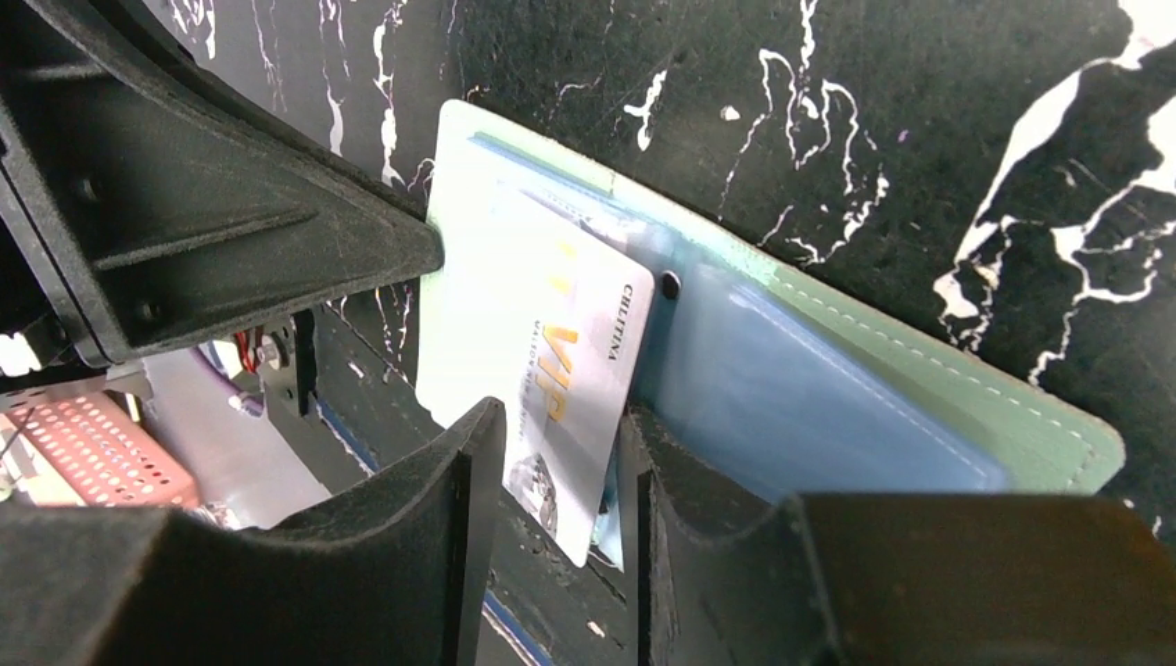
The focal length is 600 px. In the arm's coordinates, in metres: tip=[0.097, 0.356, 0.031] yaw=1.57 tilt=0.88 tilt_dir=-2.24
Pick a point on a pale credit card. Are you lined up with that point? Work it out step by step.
Pale credit card: at (545, 297)
Where the gripper would land if it went straight down: (561, 408)
Gap right in the picture ≈ -0.007 m
Gap up in the picture ≈ 0.027 m
Picture right, in the arm's axes = (cos(yaw), sin(yaw)) = (cos(1.57), sin(1.57)) = (0.001, 1.000)
Picture up, in the arm's axes = (-sin(yaw), cos(yaw)) = (-1.000, 0.001)
Move = gap right * picture right + gap up * picture up = -0.007 * (0.001, 1.000) + 0.027 * (-1.000, 0.001) = (-0.027, -0.007) m
Goal = tip + move = (0.097, 0.356) + (-0.027, -0.007) = (0.070, 0.349) m
Distance to move = sqrt((-0.027)^2 + (-0.007)^2) = 0.028 m
Lined up (within 0.02 m)? 0.028 >= 0.02, so no
